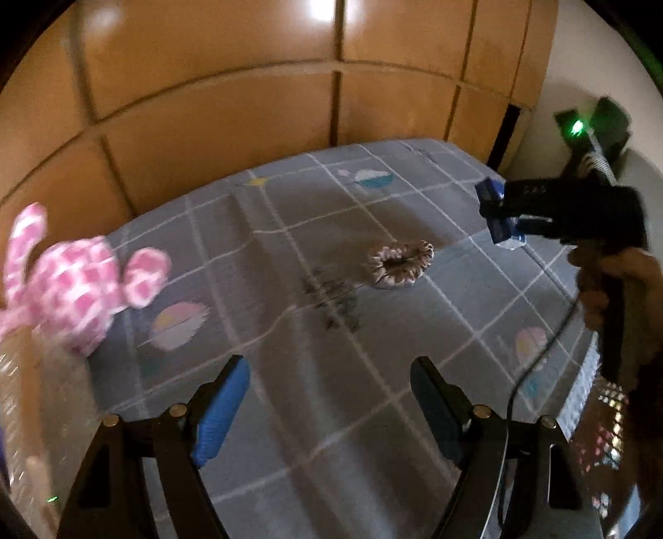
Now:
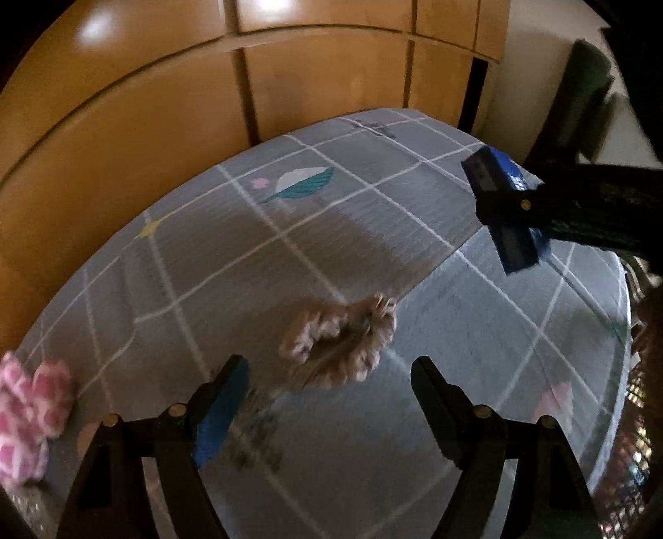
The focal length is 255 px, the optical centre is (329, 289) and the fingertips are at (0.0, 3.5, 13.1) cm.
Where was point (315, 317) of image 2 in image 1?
[388, 246]
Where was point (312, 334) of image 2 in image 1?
[385, 254]
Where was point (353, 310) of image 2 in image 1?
[409, 248]
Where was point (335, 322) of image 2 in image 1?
[399, 251]
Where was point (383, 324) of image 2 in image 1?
[426, 255]
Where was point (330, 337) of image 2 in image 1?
[396, 258]
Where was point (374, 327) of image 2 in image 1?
[421, 256]
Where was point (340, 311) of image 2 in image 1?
[402, 246]
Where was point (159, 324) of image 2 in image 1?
[273, 238]
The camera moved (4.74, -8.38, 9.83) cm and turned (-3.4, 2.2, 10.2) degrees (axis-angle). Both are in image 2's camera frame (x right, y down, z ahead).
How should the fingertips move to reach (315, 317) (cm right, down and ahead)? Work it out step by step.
Match in image 1: (388, 246)
Lens distortion: small
Corrected for the turn = (388, 246) rotated by (3.4, -2.2, -10.2) degrees = (369, 222)
Parallax in y = 222 - 317 = -95 px
Pixels from centre = 222 - 289 = -67 px
Depth = (focal length * move down - pixels from centre * move ahead) / parallax = (255 * (-8.38) - (-67) * 9.83) / (-95) = (-2136.9 - (-658.61)) / (-95) = -1478.29 / (-95) = 15.6 cm
Right of the camera = (x - centre x) * depth / focal length = (315 - 329) * 15.6 / 255 = -0.9 cm
Down from the camera = (y - centre y) * depth / focal length = (317 - 289) * 15.6 / 255 = 1.7 cm
Offset = (right, down, depth) - fingertips = (-0.9, 1.7, 15.6) - (0.0, 3.5, 13.1) = (-0.9, -1.8, 2.5) cm
Between the fingers? no
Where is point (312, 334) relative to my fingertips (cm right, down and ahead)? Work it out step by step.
Match in image 1: (385, 254)
Lens distortion: small
Corrected for the turn = (385, 254) rotated by (3.4, -2.2, -10.2) degrees = (367, 230)
Parallax in y = 230 - 334 = -104 px
Pixels from centre = 230 - 289 = -59 px
Depth = (focal length * move down - pixels from centre * move ahead) / parallax = (255 * (-8.38) - (-59) * 9.83) / (-104) = (-2136.9 - (-579.97)) / (-104) = -1556.93 / (-104) = 15.0 cm
Right of the camera = (x - centre x) * depth / focal length = (312 - 329) * 15.0 / 255 = -1.0 cm
Down from the camera = (y - centre y) * depth / focal length = (334 - 289) * 15.0 / 255 = 2.6 cm
Offset = (right, down, depth) - fingertips = (-1.0, 2.6, 15.0) - (0.0, 3.5, 13.1) = (-1.0, -0.9, 1.9) cm
Between the fingers? no
